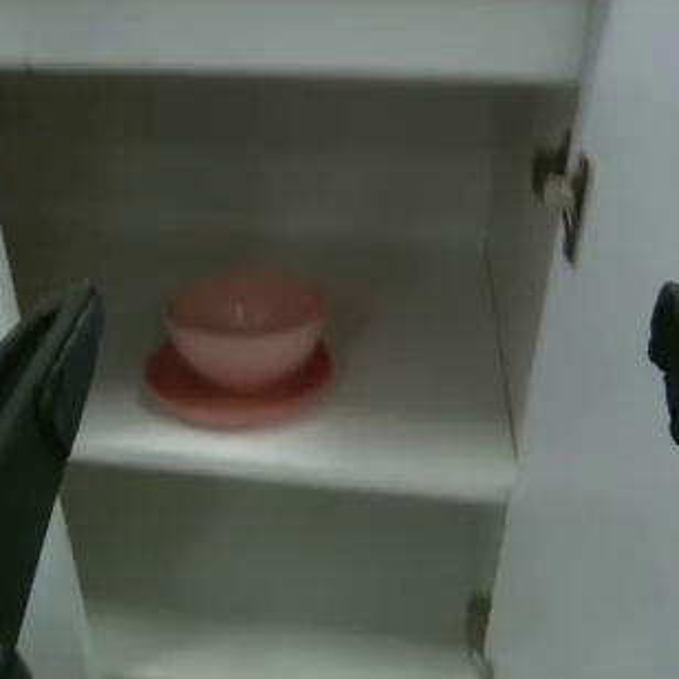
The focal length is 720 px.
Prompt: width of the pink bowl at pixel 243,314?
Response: Roughly 12.1 centimeters

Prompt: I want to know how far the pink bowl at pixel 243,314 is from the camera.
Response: Roughly 66.8 centimeters

